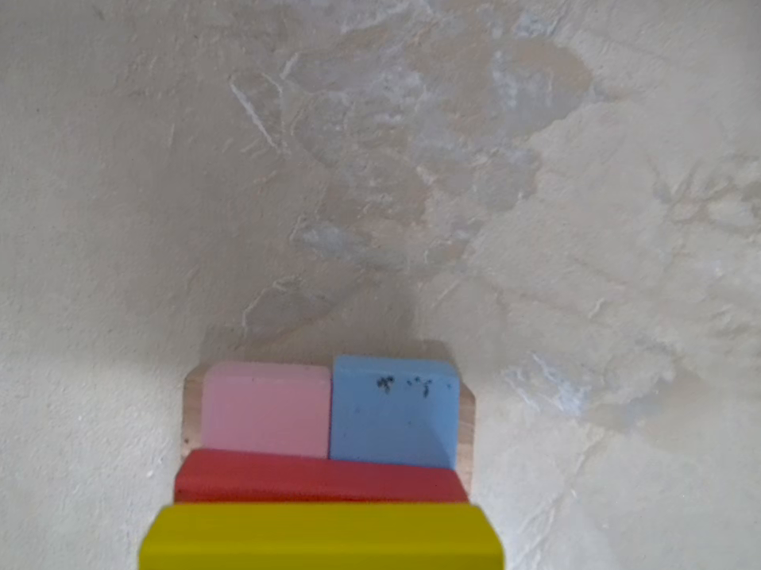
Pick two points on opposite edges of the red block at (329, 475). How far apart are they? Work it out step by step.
Physical span ≈ 5.9 cm
Endpoints: (177, 475), (454, 475)
Span in pixels = 454 - 177 = 277 px
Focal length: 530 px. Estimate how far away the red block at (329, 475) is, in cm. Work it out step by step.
Depth = focal length · physical span / span in pixels = 530 · 5.9 / 277 = 11.3 cm
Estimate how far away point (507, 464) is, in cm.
15.0
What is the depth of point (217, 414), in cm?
12.2
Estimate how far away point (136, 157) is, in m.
0.15
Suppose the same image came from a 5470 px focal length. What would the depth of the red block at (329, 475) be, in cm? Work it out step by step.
Depth = focal length · physical span / span in pixels = 5470 · 5.9 / 277 = 116.5 cm
